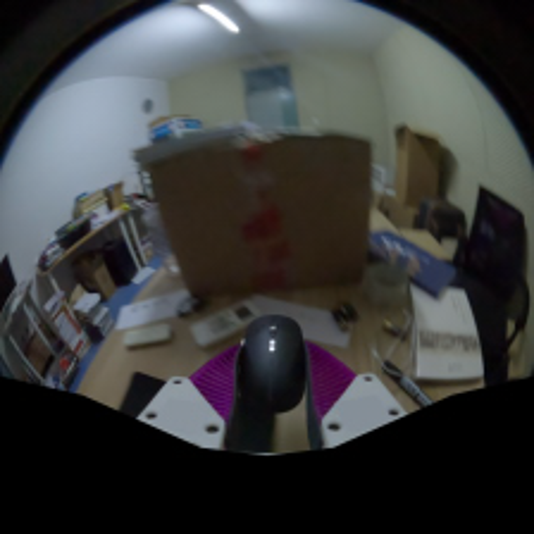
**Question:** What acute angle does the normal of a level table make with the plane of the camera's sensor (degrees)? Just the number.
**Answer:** 32

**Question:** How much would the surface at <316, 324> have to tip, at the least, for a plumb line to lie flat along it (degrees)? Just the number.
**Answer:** 89

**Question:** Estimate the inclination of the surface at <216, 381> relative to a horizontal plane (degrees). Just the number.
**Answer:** 30

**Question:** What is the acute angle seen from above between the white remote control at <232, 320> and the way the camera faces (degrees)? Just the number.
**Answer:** 63

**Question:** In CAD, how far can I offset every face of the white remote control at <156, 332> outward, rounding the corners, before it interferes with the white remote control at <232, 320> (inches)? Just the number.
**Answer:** 1.8

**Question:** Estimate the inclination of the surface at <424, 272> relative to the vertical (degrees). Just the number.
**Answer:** 84

